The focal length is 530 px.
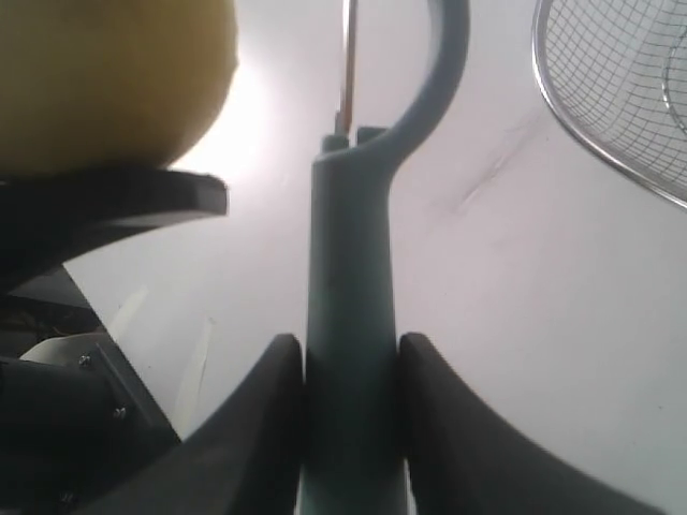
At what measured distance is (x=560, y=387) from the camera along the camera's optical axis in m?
0.25

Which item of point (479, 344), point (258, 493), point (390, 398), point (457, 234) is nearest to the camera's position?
point (258, 493)

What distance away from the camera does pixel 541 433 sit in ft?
0.81

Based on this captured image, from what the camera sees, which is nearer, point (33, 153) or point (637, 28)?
point (33, 153)

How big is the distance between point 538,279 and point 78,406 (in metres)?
0.31

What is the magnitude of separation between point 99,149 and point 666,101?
0.917ft

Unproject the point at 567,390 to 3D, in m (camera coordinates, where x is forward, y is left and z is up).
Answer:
(0.248, -0.105, -0.072)

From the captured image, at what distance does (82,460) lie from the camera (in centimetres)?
37.5

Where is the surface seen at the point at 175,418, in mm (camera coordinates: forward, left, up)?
(376, 117, -130)

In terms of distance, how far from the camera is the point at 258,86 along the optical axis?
47.7 cm

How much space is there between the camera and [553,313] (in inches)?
10.41

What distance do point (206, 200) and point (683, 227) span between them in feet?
0.77

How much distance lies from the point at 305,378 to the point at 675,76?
0.27 meters

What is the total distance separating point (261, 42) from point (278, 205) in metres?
0.19

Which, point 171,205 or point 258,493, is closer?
point 258,493

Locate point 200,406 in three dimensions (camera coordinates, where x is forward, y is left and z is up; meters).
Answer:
(0.367, 0.098, -0.118)

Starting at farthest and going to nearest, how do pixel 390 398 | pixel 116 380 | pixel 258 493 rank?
1. pixel 116 380
2. pixel 390 398
3. pixel 258 493

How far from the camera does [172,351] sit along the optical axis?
405mm

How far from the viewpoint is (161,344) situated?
414 mm

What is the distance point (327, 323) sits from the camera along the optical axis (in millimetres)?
107

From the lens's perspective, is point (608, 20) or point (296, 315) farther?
point (296, 315)

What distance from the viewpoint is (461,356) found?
28.1 centimetres

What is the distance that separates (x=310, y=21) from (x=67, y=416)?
0.36m
